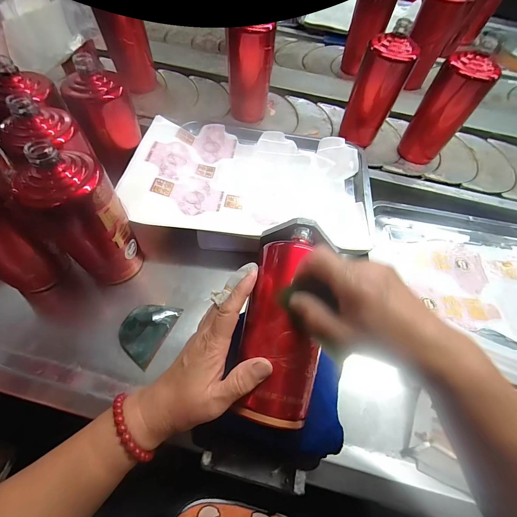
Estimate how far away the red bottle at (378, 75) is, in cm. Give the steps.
Edges: (408, 19), (346, 141)
Real size ≈ 25.4 cm
Apparent size = √((408 − 346)² + (141 − 19)²) = 137 px
Focal length ≈ 280 px
Distance = focal length × real size / apparent size = 280 × 25.4 / 137 = 51.9 cm
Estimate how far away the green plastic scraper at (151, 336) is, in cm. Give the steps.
Edges: (182, 309), (142, 371)
Real size ≈ 9.6 cm
Apparent size = √((182 − 142)² + (371 − 309)²) = 74 px
Distance = focal length × real size / apparent size = 280 × 9.6 / 74 = 36.3 cm
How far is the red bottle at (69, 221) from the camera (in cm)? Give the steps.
Edges: (24, 145), (138, 272)
Real size ≈ 20.5 cm
Apparent size = √((138 − 24)² + (272 − 145)²) = 171 px
Distance = focal length × real size / apparent size = 280 × 20.5 / 171 = 33.6 cm
